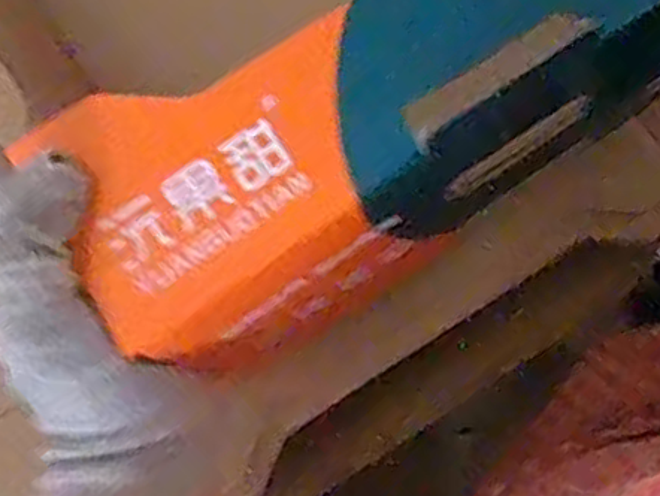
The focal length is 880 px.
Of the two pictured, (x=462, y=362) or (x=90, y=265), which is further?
(x=462, y=362)

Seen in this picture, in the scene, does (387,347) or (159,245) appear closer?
(159,245)

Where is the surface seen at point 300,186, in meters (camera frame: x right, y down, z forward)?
(-0.009, -0.021, 0.288)

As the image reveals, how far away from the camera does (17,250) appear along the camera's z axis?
0.280 metres

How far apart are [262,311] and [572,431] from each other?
0.662 ft

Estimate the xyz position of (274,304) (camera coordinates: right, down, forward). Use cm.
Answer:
(-1.9, 1.9, 31.6)

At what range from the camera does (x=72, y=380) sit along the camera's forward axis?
11.28 inches

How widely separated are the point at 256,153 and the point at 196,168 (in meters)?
0.020

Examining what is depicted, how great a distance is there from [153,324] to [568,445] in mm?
235

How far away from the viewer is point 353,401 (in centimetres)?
44.8

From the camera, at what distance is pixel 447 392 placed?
0.449 meters

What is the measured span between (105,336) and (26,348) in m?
0.023

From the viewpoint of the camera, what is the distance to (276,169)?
0.290 m

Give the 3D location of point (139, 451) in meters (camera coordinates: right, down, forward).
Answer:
(-0.061, 0.066, 0.303)

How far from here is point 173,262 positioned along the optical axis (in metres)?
0.293

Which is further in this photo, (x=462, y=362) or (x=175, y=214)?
(x=462, y=362)

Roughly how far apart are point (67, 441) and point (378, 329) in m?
0.185

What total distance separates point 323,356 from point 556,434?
4.84 inches

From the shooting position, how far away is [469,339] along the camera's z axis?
44.9 cm

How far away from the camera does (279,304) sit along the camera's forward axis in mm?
318

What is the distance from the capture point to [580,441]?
436mm
